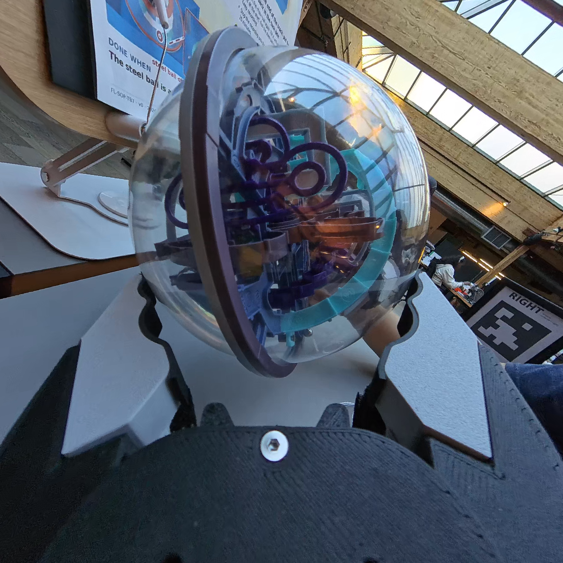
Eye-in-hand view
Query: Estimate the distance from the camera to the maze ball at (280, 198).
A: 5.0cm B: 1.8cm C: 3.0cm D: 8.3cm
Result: D
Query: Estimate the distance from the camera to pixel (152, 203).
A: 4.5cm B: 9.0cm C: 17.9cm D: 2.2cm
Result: B
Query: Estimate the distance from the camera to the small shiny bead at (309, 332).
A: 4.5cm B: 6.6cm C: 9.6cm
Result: C
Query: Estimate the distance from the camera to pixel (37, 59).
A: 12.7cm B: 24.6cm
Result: A
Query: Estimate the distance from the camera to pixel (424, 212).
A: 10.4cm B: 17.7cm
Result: A
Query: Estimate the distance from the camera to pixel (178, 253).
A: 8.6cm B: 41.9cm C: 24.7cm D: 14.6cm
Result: A
